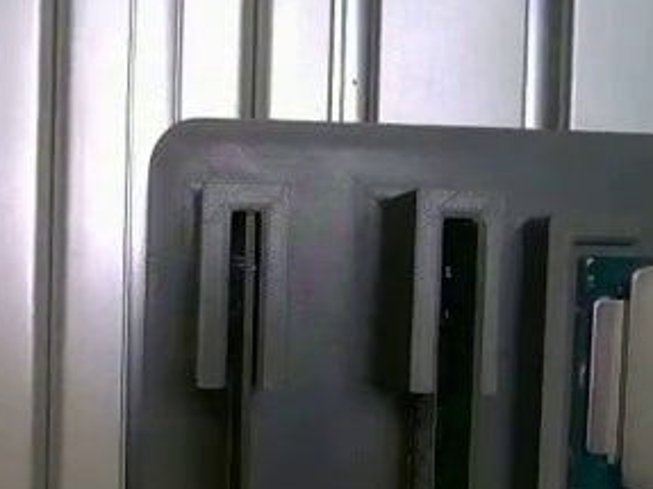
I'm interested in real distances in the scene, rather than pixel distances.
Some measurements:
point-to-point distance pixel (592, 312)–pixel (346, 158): 2.1 inches.
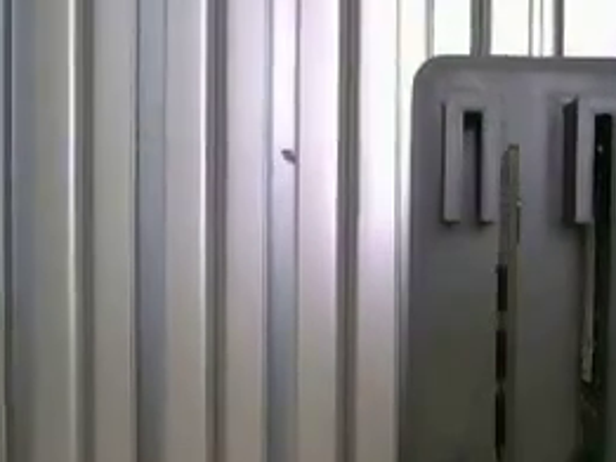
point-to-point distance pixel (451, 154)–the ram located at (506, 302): 1.9 inches.
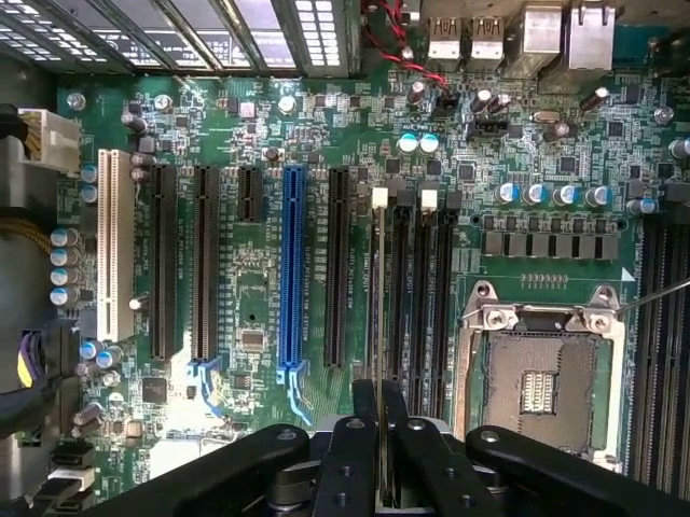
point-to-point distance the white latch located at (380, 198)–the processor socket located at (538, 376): 4.4 inches.
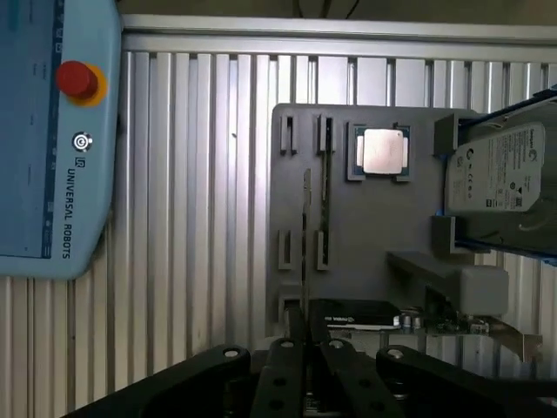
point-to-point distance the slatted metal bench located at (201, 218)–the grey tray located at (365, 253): 6.6 inches.
